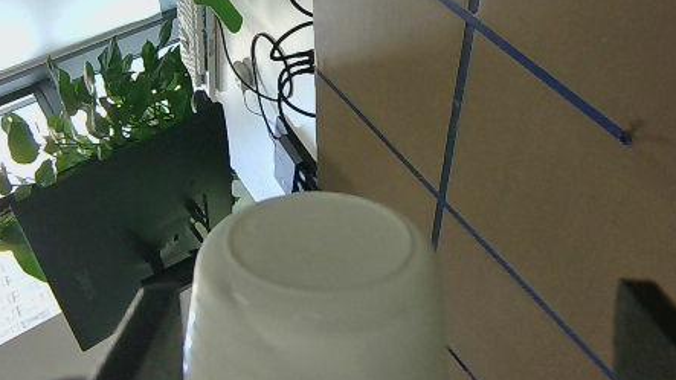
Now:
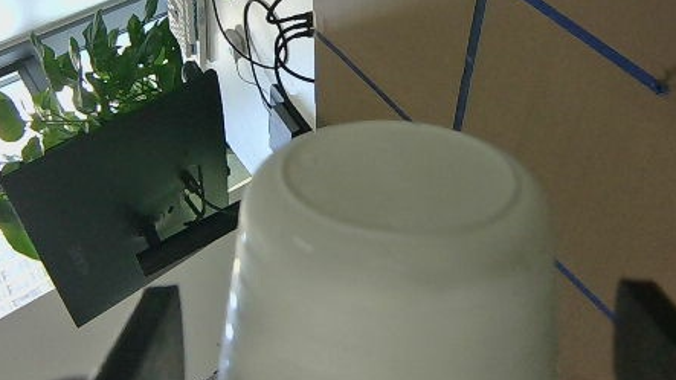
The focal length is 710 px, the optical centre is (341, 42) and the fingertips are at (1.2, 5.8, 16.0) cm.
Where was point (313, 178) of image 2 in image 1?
[252, 243]
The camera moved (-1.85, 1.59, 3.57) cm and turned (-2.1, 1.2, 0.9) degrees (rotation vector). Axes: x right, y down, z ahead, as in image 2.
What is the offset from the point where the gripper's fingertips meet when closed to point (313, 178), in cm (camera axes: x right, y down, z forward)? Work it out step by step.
Match in image 1: (252, 243)
Lens distortion: small
Without the rotation = (252, 243) rotated by (2.1, -1.2, -0.9) degrees = (241, 217)
Parallax in x = 241 - 313 = -72 px
Pixels from centre = 241 - 341 = -100 px
Depth = (focal length * move right - pixels from centre * move ahead) / parallax = (710 * (-1.85) - (-100) * 3.57) / (-72) = (-1313.5 - (-357)) / (-72) = -956.5 / (-72) = 13.3 cm
Right of the camera = (x - centre x) * depth / focal length = (313 - 341) * 13.3 / 710 = -0.5 cm
Down from the camera = (y - centre y) * depth / focal length = (178 - 42) * 13.3 / 710 = 2.5 cm
Offset = (right, down, depth) - fingertips = (-0.5, 2.5, 13.3) - (1.2, 5.8, 16.0) = (-1.7, -3.3, -2.7) cm
Is that point where the fingertips would close? no
